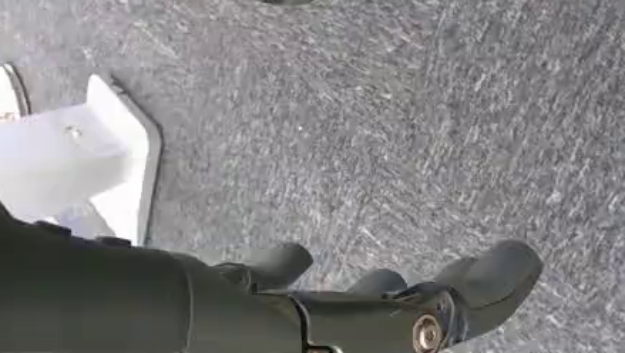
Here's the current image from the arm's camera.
the point at (604, 64) depth value (cm):
56
the point at (319, 53) distance from the point at (477, 197) (cm):
31
the point at (319, 53) depth (cm):
86
camera-to-point at (477, 197) distance (cm):
69
the point at (471, 111)–the point at (399, 121) distance (cm):
11
the point at (191, 151) distance to camera (cm):
115
viewer distance to the point at (399, 121) (cm):
76
the point at (604, 64) ↔ the point at (191, 151) distance (cm):
77
